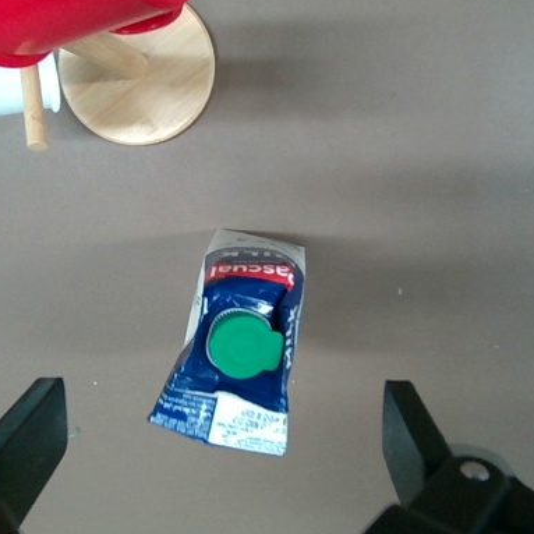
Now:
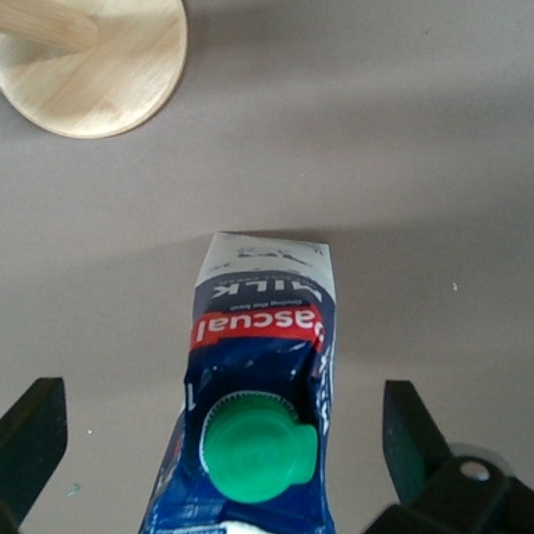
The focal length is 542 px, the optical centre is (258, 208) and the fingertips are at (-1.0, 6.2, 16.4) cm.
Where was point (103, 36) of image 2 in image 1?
[151, 69]
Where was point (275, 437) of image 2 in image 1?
[256, 337]
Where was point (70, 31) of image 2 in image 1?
[132, 63]
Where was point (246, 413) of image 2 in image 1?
[239, 319]
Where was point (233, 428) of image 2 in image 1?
[229, 329]
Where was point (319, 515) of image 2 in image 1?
[279, 392]
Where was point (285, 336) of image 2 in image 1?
[268, 279]
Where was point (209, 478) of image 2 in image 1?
[211, 360]
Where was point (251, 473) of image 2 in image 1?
[238, 358]
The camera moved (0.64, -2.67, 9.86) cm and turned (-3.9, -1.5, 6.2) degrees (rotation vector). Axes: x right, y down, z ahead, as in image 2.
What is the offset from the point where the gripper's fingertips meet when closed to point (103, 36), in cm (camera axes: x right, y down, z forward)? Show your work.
Match in image 1: (151, 69)
Lens distortion: small
Corrected for the turn = (151, 69) rotated by (3.9, 1.5, -6.2) degrees = (147, 42)
Shift in x = 147 - 103 = 44 px
Pixels from centre = 147 - 258 = -111 px
Depth = (focal length * move right - pixels from centre * move ahead) / shift = (542 * 0.64 - (-111) * 9.86) / 44 = (346.88 - (-1094.46)) / 44 = 1441.34 / 44 = 32.8 cm
Right of the camera = (x - centre x) * depth / focal length = (103 - 258) * 32.8 / 542 = -9.4 cm
Down from the camera = (y - centre y) * depth / focal length = (36 - 208) * 32.8 / 542 = -10.4 cm
Offset = (right, down, depth) - fingertips = (-9.4, -10.4, 32.8) - (-1.0, 6.2, 16.4) = (-8.4, -16.6, 16.4) cm
Between the fingers? no
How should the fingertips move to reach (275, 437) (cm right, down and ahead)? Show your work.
Match in image 1: (256, 337)
Lens distortion: small
Corrected for the turn = (256, 337) rotated by (3.9, 1.5, -6.2) degrees = (282, 297)
Shift in y = 297 - 437 = -140 px
Pixels from centre = 297 - 208 = 89 px
Depth = (focal length * move down - pixels from centre * move ahead) / shift = (542 * (-2.67) - 89 * 9.86) / (-140) = (-1447.14 - 877.54) / (-140) = -2324.68 / (-140) = 16.6 cm
Right of the camera = (x - centre x) * depth / focal length = (275 - 258) * 16.6 / 542 = 0.5 cm
Down from the camera = (y - centre y) * depth / focal length = (437 - 208) * 16.6 / 542 = 7.0 cm
Offset = (right, down, depth) - fingertips = (0.5, 7.0, 16.6) - (-1.0, 6.2, 16.4) = (1.5, 0.8, 0.2) cm
Between the fingers? yes
